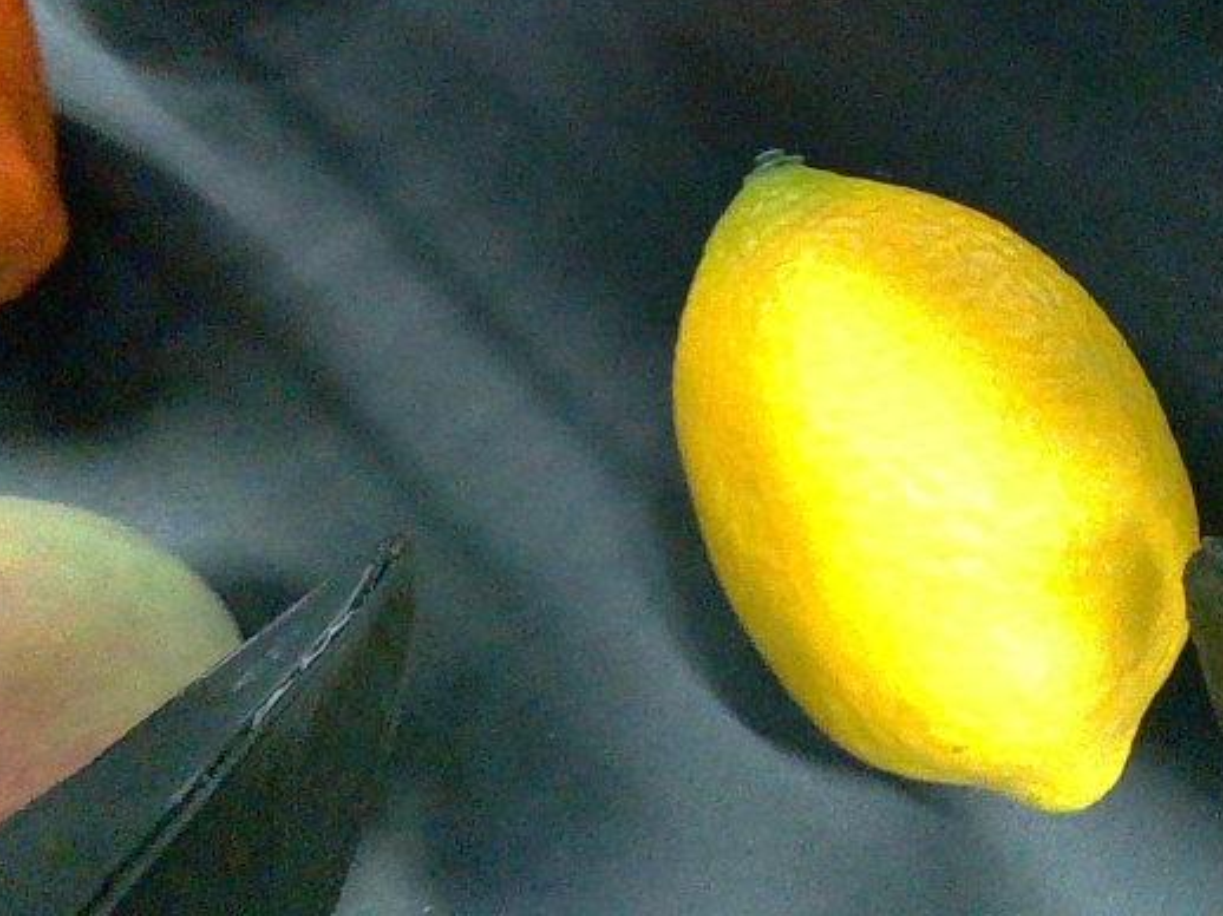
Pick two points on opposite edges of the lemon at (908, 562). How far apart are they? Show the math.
Real size ≈ 7.2 cm
Opposite edges: (853, 756), (1005, 227)
Size in the image = √((1005 - 853)² + (756 - 227)²) = 550 px
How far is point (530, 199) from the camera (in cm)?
19.0
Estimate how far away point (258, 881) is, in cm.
7.2
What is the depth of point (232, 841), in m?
0.07
